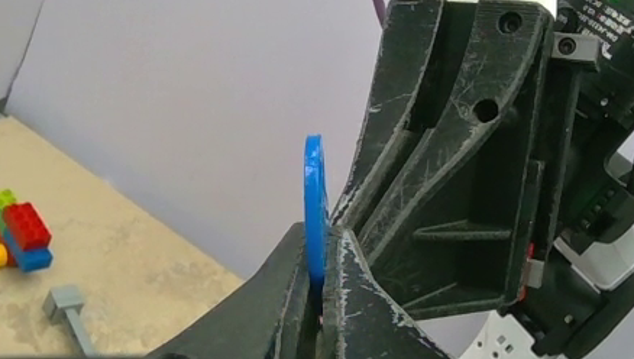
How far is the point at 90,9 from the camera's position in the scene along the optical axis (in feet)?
3.146

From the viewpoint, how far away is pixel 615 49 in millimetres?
263

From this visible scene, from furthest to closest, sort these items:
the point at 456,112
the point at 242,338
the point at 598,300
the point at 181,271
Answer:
the point at 181,271, the point at 598,300, the point at 456,112, the point at 242,338

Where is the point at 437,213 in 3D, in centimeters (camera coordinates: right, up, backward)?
(3.8, -1.1, -19.5)

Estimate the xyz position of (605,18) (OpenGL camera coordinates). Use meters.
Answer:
(0.128, 0.071, -0.262)

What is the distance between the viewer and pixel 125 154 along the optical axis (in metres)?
1.021

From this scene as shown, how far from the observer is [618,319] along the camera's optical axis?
0.524 m

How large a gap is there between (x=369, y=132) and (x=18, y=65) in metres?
0.989

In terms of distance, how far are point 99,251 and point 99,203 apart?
103mm

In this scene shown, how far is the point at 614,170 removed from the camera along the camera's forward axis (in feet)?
1.081

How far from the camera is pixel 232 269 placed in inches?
39.19

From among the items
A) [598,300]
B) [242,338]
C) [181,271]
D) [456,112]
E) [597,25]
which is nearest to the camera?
[242,338]

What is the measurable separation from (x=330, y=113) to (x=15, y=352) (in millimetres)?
475

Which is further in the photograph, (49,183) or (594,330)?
(49,183)

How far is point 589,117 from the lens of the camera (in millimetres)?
299

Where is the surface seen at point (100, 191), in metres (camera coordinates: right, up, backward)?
(-0.335, -0.018, -0.993)

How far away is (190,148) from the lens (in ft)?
3.190

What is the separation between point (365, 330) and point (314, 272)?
0.117 ft

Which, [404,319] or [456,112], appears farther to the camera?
[456,112]

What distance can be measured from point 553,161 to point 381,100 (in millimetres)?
67

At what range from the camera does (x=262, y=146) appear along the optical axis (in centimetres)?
92.5

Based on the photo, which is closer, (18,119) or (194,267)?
(194,267)

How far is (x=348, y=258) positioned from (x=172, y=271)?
2.759 ft
